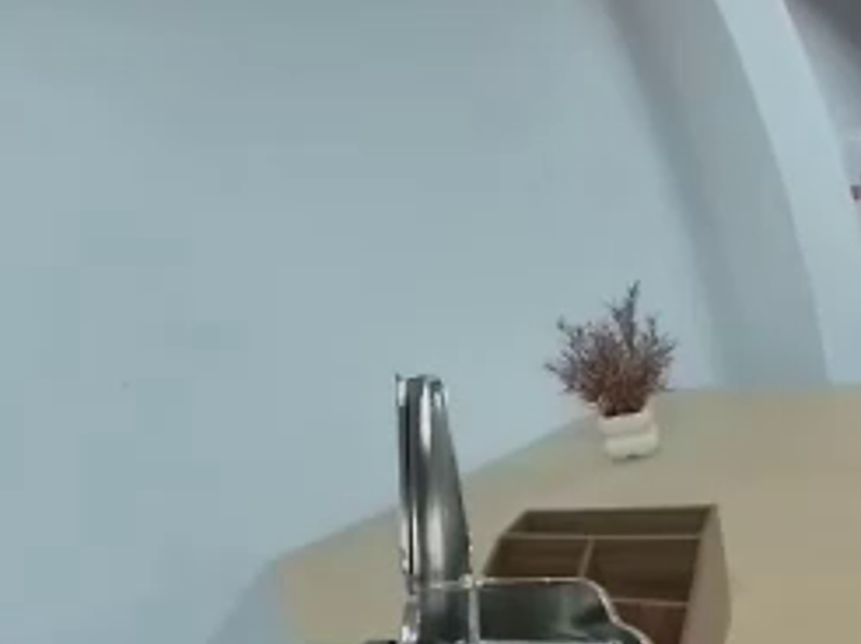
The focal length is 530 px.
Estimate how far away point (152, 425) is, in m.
0.815
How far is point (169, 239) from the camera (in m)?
0.827
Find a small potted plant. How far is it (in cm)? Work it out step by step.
Location: (614, 362)
Opposite edges: (583, 400), (672, 344)
Size in the image = sqrt((672 - 583)^2 + (400 - 344)^2) = 105 px
Physical size: about 16.7 cm
Depth = focal length * physical size / size in the image = 530 * 16.7 / 105 = 84.3 cm
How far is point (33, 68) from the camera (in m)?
0.723
